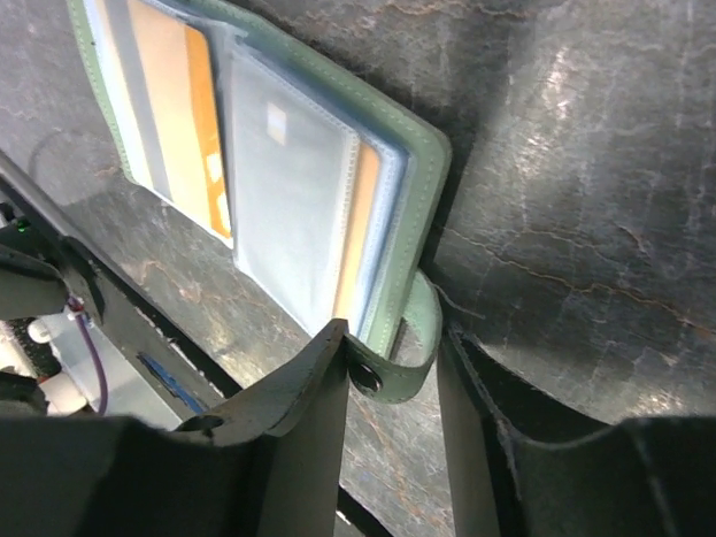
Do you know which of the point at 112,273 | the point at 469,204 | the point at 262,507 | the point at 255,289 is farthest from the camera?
the point at 112,273

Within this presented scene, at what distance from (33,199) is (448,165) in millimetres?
486

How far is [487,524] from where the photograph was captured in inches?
2.43

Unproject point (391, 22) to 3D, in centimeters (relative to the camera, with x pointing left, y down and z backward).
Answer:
(-0.8, -5.7, -11.5)

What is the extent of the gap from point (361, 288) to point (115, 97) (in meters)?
0.13

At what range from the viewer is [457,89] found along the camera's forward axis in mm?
111

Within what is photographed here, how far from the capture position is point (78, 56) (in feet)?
0.83

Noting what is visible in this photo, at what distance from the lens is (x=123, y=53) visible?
184mm

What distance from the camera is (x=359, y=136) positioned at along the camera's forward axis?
0.12 m

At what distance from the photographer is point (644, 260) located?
0.10 m

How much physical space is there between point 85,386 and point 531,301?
3.020ft

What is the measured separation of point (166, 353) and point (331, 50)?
0.33 metres

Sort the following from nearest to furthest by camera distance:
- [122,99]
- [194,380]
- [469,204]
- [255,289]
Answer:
[469,204] < [122,99] < [255,289] < [194,380]

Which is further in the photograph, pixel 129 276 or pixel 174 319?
pixel 129 276

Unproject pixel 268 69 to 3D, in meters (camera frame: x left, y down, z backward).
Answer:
(0.024, -0.054, -0.136)

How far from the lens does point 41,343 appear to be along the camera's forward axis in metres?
0.92

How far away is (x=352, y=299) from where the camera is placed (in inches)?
6.15

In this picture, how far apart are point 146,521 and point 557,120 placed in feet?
0.31

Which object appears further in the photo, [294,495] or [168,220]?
[168,220]

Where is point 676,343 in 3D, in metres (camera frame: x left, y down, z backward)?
(-0.068, 0.016, -0.100)

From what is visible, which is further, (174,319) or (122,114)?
(174,319)

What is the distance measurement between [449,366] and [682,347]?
0.05 metres

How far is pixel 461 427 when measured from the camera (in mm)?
78
